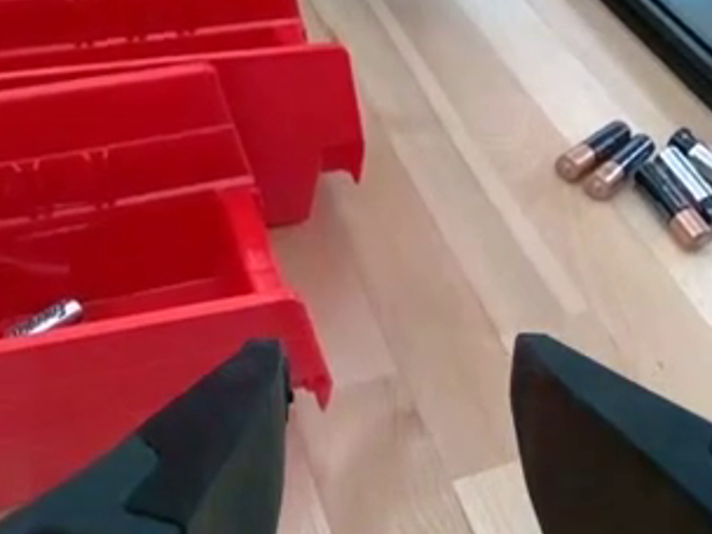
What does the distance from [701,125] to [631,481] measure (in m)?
0.404

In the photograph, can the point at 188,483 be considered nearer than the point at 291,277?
Yes

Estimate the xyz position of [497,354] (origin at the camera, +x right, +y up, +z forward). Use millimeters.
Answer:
(57, -36, 315)

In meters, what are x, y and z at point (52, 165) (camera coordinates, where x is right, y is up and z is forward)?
(-0.103, 0.035, 0.255)

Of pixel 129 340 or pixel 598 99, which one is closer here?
pixel 129 340

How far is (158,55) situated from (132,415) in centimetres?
19.7

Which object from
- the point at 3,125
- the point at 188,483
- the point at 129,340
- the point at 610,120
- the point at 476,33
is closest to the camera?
the point at 188,483

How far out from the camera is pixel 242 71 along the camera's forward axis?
0.863ft

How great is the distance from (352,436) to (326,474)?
18 millimetres

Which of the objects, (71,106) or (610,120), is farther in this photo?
(610,120)

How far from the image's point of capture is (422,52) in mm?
447

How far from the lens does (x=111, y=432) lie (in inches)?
8.56

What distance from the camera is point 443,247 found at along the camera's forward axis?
0.350m

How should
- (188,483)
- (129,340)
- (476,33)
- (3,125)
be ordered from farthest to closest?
(476,33) → (3,125) → (129,340) → (188,483)

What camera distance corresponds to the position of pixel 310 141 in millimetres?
303

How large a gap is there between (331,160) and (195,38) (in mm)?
95

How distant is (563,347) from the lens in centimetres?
10.1

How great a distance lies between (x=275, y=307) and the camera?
0.642 feet

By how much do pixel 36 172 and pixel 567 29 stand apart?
0.350 m

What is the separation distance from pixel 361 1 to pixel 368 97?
0.097 meters

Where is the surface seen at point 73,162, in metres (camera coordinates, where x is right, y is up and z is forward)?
(-0.097, 0.036, 0.257)

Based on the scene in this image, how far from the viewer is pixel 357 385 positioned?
29.8 cm

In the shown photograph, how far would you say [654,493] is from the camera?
0.070 m
